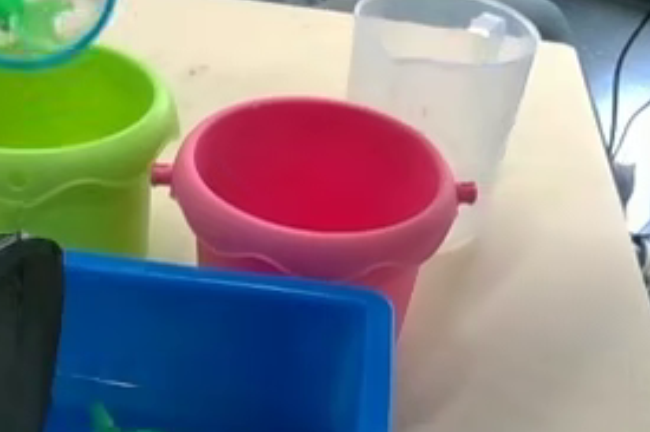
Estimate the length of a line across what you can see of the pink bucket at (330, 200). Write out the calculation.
Real size ≈ 10.6 cm
Edge pixels: (181, 153), (445, 236)
Apparent size = √((445 − 181)² + (236 − 153)²) = 277 px
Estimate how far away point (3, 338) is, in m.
0.080
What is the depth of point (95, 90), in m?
0.430
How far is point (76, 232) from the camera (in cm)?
37.7
